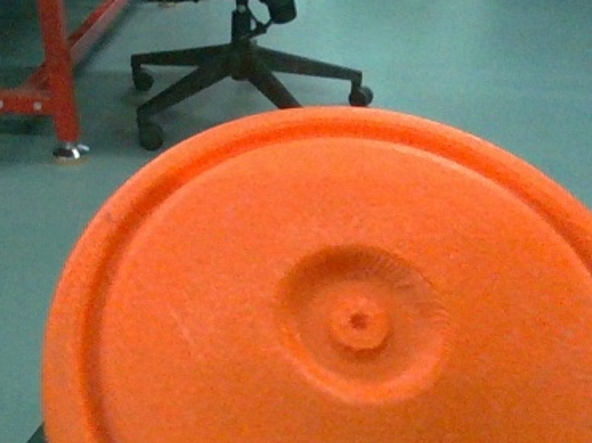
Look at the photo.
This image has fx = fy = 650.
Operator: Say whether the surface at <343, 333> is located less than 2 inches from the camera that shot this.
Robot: No.
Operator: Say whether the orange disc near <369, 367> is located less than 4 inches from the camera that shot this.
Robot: Yes.
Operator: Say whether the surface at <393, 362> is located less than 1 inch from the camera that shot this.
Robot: No.
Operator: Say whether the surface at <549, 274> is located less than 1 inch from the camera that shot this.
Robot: No.
